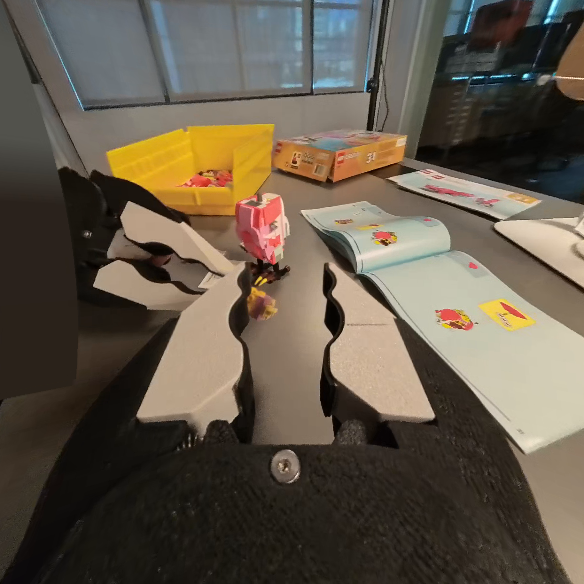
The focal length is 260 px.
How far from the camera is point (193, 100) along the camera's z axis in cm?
247.8

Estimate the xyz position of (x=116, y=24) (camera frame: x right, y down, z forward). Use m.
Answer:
(-1.426, -2.171, 2.018)

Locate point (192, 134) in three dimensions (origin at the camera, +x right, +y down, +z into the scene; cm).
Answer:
(-23.8, -37.8, 60.3)

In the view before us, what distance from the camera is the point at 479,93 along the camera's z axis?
9.885 ft

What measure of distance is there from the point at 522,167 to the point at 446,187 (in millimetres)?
3583

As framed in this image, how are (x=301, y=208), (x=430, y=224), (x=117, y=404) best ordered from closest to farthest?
(x=117, y=404) < (x=430, y=224) < (x=301, y=208)

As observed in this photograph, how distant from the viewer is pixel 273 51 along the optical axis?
255.0 centimetres

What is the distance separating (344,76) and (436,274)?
3678 millimetres

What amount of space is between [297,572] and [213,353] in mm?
53

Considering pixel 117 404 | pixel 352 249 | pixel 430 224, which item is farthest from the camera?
pixel 430 224

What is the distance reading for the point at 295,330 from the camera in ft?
0.762

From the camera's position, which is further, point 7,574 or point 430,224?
point 430,224

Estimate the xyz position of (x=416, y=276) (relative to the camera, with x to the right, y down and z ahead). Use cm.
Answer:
(13.0, -1.7, 27.2)

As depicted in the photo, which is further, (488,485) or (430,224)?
(430,224)

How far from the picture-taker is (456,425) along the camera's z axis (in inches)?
2.44

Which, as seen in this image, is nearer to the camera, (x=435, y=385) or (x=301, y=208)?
(x=435, y=385)

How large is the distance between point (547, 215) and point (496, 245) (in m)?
0.152

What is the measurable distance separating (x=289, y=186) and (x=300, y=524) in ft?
1.878

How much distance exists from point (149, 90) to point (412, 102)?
2.860 meters

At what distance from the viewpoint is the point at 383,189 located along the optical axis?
511 millimetres

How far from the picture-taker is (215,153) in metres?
0.621

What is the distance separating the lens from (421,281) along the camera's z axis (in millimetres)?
266

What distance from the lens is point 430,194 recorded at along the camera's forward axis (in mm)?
469
